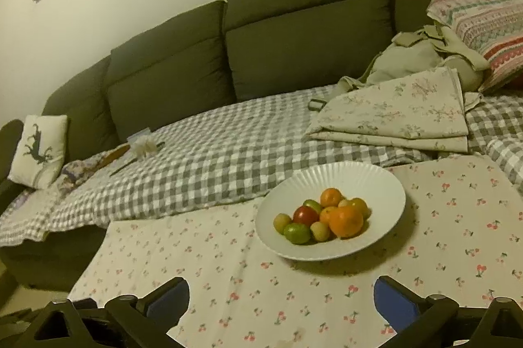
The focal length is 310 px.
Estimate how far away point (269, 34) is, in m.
0.894
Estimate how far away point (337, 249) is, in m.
0.356
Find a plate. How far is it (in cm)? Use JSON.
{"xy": [383, 186], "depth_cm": 42.3}
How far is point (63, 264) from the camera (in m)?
0.828
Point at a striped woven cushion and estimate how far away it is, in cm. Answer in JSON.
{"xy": [509, 27], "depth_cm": 42.3}
